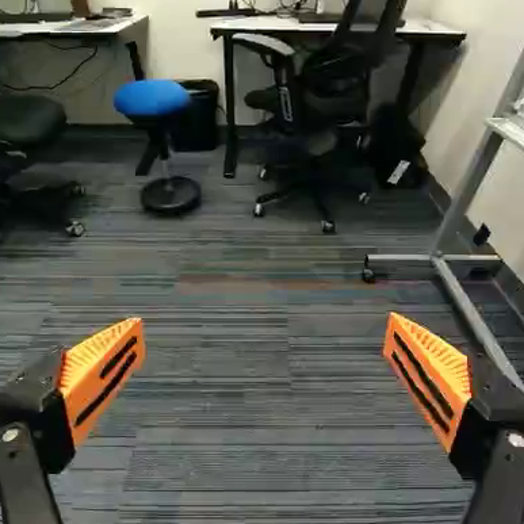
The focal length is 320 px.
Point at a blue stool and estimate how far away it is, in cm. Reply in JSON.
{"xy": [153, 106], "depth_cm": 130.7}
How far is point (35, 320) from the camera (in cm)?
120.1
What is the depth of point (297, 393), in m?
1.007
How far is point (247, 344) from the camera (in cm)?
113.7
